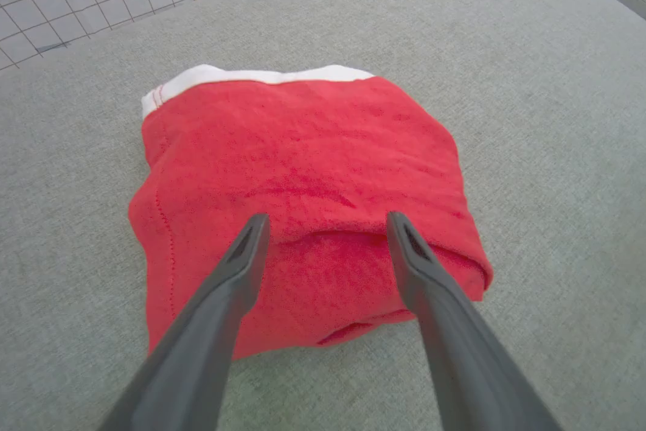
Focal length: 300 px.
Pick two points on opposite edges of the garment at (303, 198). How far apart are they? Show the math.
Physical span ≈ 15.6 cm
Edges: (132, 226), (461, 174)
Apparent span = √((461 - 132)² + (226 - 174)²) = 333 px
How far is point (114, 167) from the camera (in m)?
0.17
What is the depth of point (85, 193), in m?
0.16
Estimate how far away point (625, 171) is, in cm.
20.5
